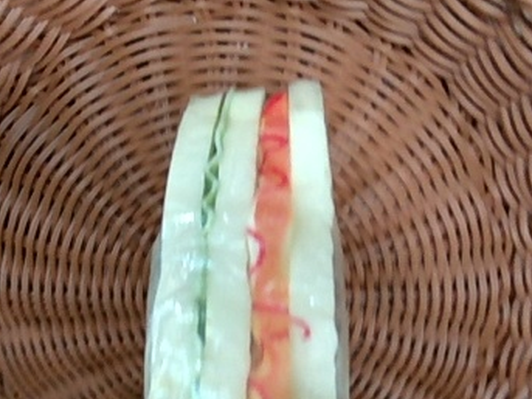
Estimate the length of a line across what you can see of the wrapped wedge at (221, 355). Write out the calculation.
True size ≈ 5.1 cm
Edge pixels: (146, 352), (344, 362)
Size in the image = √((344 − 146)² + (362 − 352)²) = 198 px
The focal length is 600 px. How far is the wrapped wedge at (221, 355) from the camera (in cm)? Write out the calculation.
Depth = focal length × true size ÷ size in the image = 600 × 5.1 ÷ 198 = 15.5 cm
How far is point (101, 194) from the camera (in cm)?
23.6
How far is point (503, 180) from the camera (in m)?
0.220
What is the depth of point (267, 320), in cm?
15.0
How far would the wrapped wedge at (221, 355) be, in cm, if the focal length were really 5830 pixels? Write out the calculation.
Depth = focal length × true size ÷ size in the image = 5830 × 5.1 ÷ 198 = 150.2 cm
